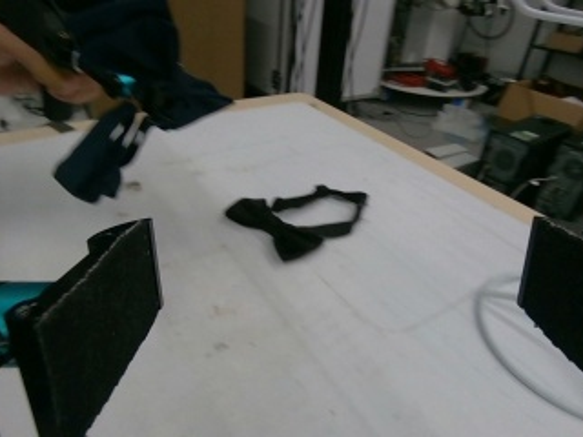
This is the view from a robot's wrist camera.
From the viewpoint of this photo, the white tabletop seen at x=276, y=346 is 26.8 cm away.
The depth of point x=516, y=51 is 297.2 cm.
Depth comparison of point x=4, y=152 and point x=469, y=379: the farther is point x=4, y=152.
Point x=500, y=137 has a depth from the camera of 149.5 cm.
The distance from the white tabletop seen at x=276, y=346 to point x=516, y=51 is 348.6 cm.
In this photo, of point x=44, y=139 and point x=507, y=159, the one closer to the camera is point x=44, y=139.
